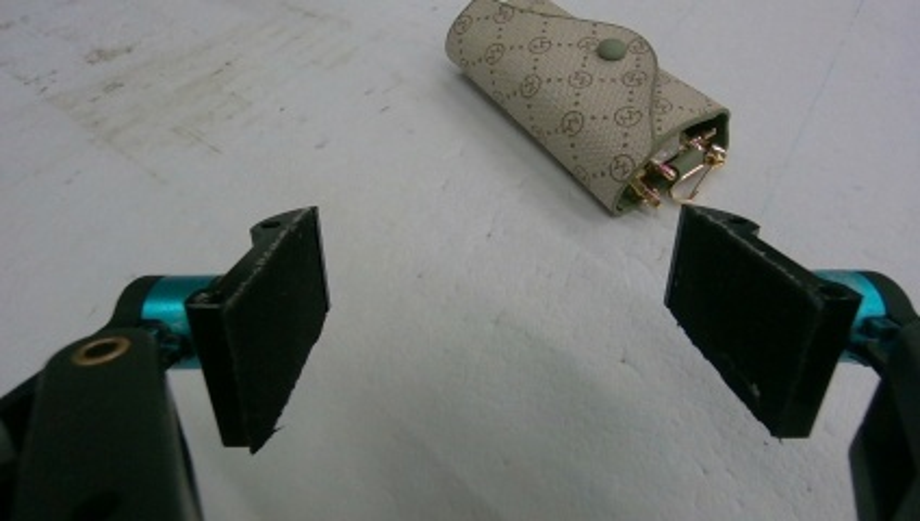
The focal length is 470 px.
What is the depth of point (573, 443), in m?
0.122
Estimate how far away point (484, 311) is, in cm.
14.4
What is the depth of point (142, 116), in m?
0.199
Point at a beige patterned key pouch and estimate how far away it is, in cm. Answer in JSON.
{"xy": [628, 124], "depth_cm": 15.0}
